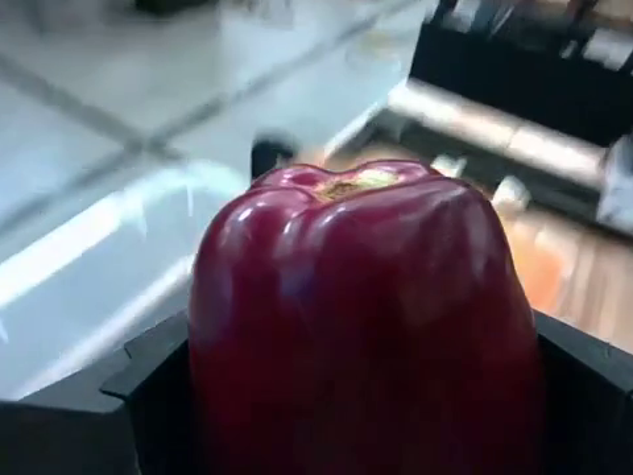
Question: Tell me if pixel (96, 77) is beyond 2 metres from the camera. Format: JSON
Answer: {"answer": true}

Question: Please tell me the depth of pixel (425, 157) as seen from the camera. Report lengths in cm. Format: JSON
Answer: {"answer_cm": 54.0}

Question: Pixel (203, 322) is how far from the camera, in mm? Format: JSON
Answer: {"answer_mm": 69}

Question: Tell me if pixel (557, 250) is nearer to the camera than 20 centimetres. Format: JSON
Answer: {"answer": false}

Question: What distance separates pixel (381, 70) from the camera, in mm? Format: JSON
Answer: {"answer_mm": 2670}

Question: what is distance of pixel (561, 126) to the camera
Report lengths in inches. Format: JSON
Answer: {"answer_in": 53.3}

